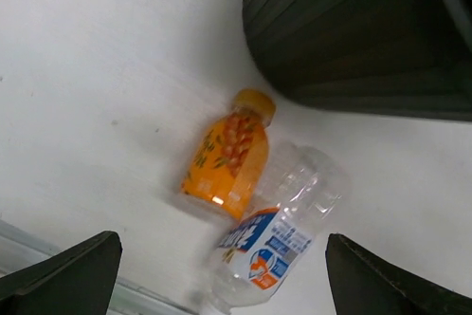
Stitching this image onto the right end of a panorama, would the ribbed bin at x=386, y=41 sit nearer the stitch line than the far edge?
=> No.
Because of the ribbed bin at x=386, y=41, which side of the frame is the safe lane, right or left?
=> Left.
